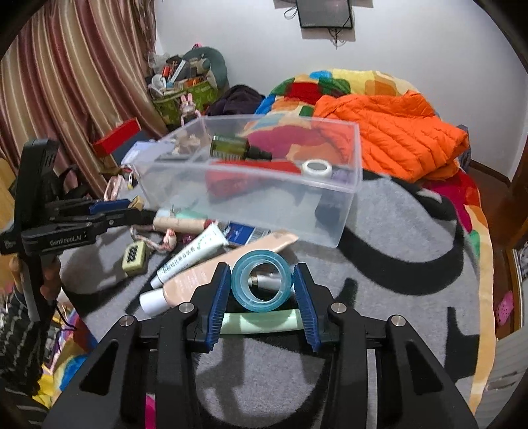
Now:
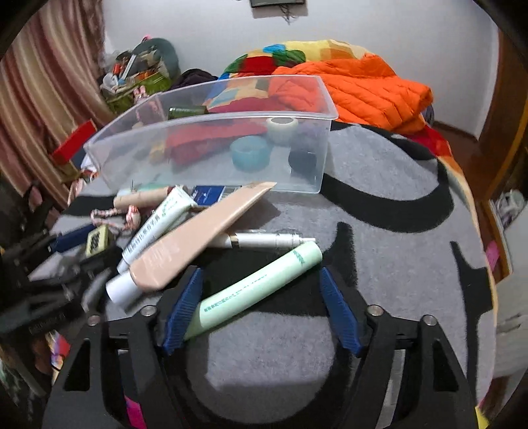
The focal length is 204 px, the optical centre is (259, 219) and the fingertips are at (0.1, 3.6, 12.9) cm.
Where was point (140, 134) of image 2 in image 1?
[184, 166]
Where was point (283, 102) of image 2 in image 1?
[325, 135]
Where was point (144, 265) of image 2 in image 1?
[175, 286]
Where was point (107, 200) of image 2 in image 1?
[146, 214]
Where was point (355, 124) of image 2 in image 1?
[386, 176]
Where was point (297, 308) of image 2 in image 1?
[294, 346]
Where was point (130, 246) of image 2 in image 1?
[165, 267]
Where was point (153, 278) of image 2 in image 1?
[182, 298]
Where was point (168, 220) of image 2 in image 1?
[202, 253]
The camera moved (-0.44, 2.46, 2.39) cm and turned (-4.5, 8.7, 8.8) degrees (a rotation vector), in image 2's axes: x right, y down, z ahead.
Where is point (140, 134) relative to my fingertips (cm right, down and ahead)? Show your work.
In image 1: (184, 166)
Lens distortion: too large to triangulate
Depth ~ 14.3 cm
Right of the camera ~ -10.3 cm
Down from the camera ~ -7.3 cm
Offset = (right, down, depth) - fingertips = (-10.3, -7.3, 14.3) - (0.1, 3.6, 12.9) = (-10.4, -10.9, 1.4) cm
Between the fingers? no
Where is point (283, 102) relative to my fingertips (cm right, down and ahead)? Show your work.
In image 1: (325, 135)
Lens distortion: too large to triangulate
Depth ~ 24.4 cm
Right of the camera ~ 3.3 cm
Down from the camera ~ -15.9 cm
Offset = (right, down, depth) - fingertips = (3.3, -15.9, 24.4) - (0.1, 3.6, 12.9) = (3.2, -19.5, 11.5) cm
Between the fingers? no
